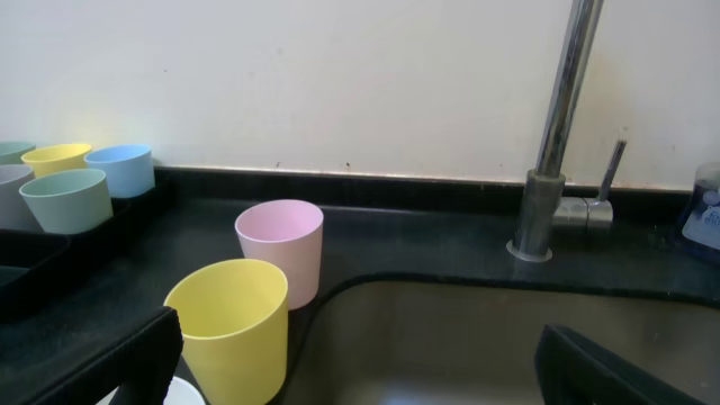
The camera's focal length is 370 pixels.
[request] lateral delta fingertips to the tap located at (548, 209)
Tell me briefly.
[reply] Laterally, the tap located at (548, 209) lies away from the gripper tips by 19.1 cm right.
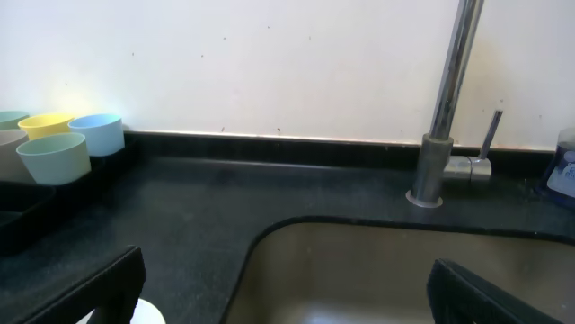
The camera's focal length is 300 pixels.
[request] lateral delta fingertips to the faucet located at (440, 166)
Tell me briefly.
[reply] Laterally, the faucet located at (440, 166) lies away from the gripper tips by 19.4 cm right.
